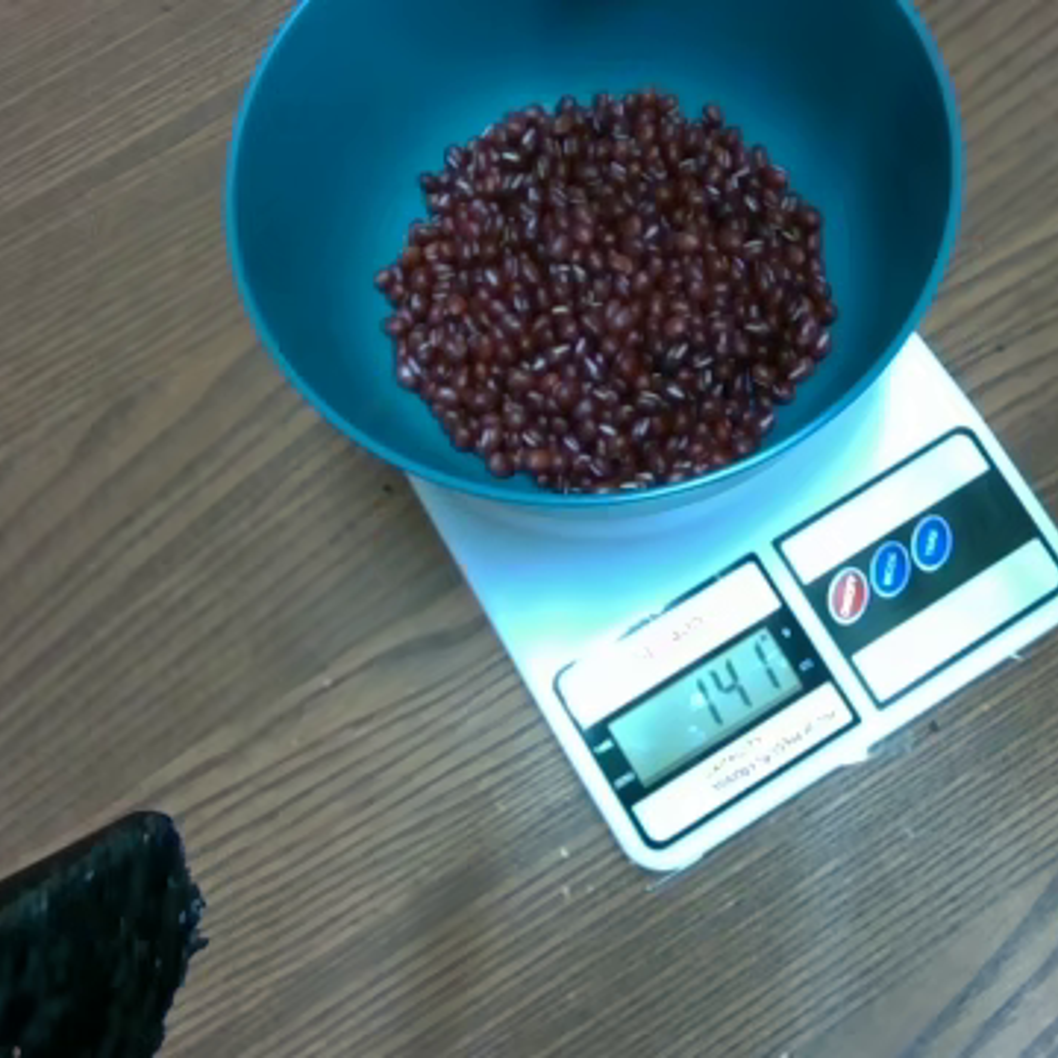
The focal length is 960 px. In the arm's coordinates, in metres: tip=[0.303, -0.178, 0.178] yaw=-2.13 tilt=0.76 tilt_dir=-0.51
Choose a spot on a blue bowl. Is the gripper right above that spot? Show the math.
Blue bowl: at (383, 83)
Going straight down, the gripper lands at: (680, 841)
Error right in the image ≈ -0.079 m
Error up in the image ≈ 0.194 m
Image right, in the arm's axes = (cos(yaw), sin(yaw)) = (cos(-2.13), sin(-2.13)) = (-0.531, -0.848)
Image up, in the arm's axes = (-sin(yaw), cos(yaw)) = (0.848, -0.531)
Move = error right × image right + error up × image up = -0.079 × (-0.531, -0.848) + 0.194 × (0.848, -0.531) = (0.206, -0.036) m
Target = tip + move = (0.303, -0.178) + (0.206, -0.036) = (0.509, -0.214) m
Length of the move = √(0.206² + (-0.036)²) = 0.209 m
Lined up (within 0.02 m)? 0.209 ≥ 0.02, so no
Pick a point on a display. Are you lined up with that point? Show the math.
Display: at (745, 680)
Going straight down, the gripper lands at: (680, 841)
Error right in the image ≈ 0.018 m
Error up in the image ≈ 0.043 m
Image right, in the arm's axes = (cos(yaw), sin(yaw)) = (cos(-2.13), sin(-2.13)) = (-0.531, -0.848)
Image up, in the arm's axes = (-sin(yaw), cos(yaw)) = (0.848, -0.531)
Move = error right × image right + error up × image up = 0.018 × (-0.531, -0.848) + 0.043 × (0.848, -0.531) = (0.027, -0.038) m
Target = tip + move = (0.303, -0.178) + (0.027, -0.038) = (0.330, -0.216) m
Length of the move = √(0.027² + (-0.038)²) = 0.047 m
Lined up (within 0.02 m)? 0.047 ≥ 0.02, so no
